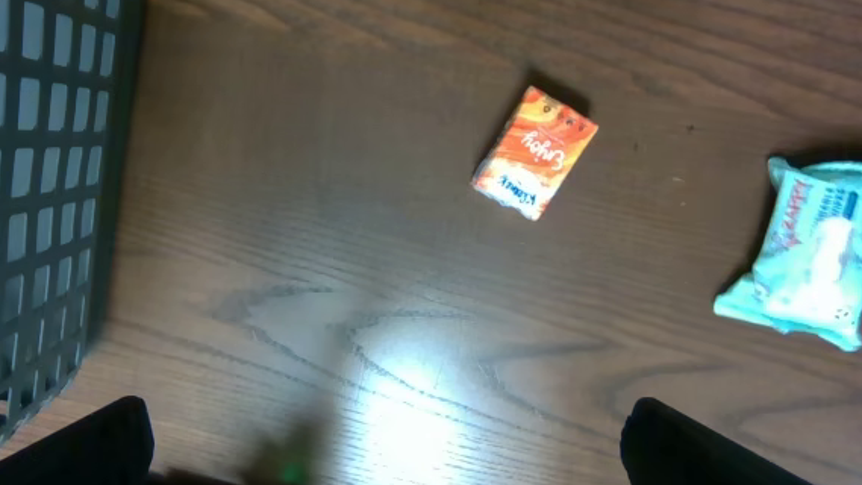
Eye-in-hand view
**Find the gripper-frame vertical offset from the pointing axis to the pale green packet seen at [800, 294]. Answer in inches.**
Down: 3.9 inches

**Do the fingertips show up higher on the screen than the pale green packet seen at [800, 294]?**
No

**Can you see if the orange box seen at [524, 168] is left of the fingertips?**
No

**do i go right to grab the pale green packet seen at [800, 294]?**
Yes

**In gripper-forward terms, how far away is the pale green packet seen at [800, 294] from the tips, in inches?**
Around 8.4 inches

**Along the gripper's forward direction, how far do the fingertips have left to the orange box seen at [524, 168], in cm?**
Around 24.0 centimeters

